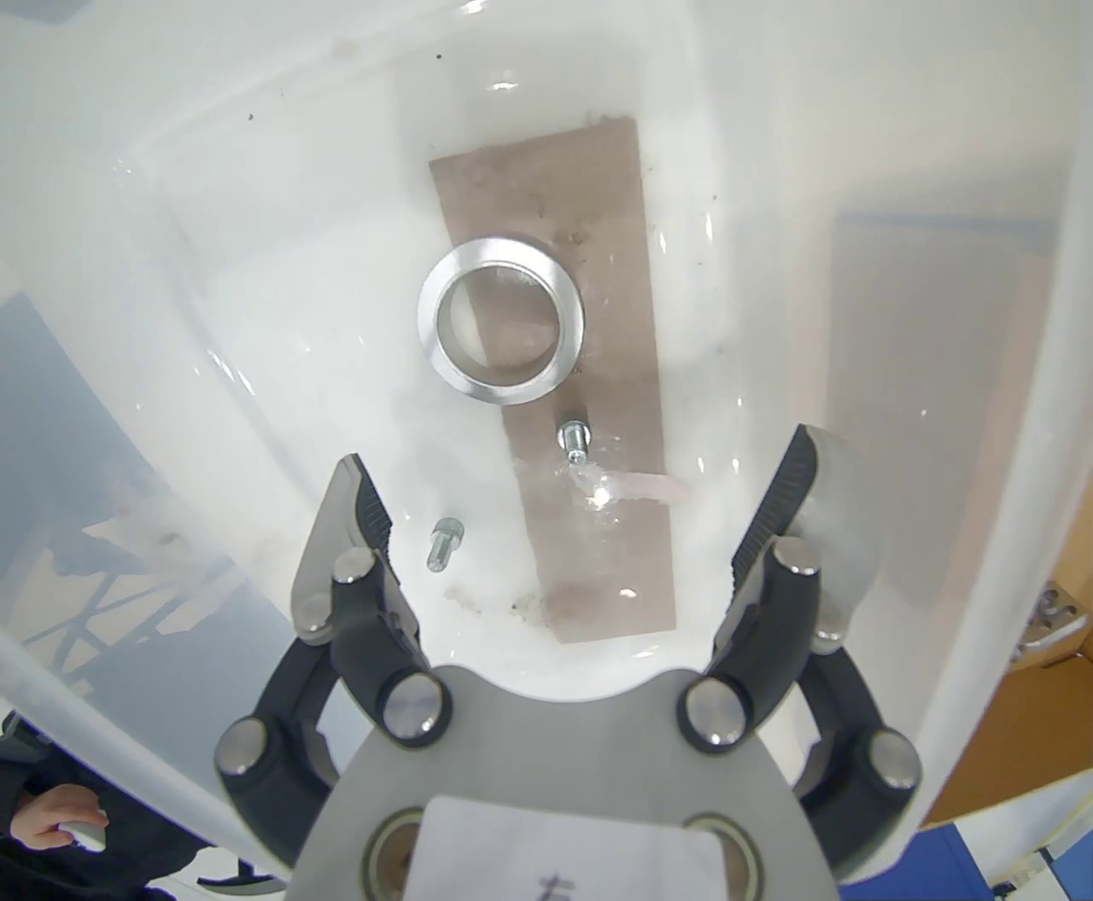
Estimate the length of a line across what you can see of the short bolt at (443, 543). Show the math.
Actual span ≈ 2.4 cm
Opposite edges: (430, 570), (456, 518)
Span in pixels = √((456 - 430)² + (570 - 518)²) = 58 px
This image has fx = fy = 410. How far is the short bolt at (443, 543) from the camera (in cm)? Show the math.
Distance from the camera = focal length × actual span / span in pixels = 410 × 2.4 / 58 = 17.0 cm
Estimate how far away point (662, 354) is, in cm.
14.6
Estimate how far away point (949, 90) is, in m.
0.109
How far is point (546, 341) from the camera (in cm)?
14.1
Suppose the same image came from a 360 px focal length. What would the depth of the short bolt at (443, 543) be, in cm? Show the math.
Distance from the camera = focal length × actual span / span in pixels = 360 × 2.4 / 58 = 14.9 cm
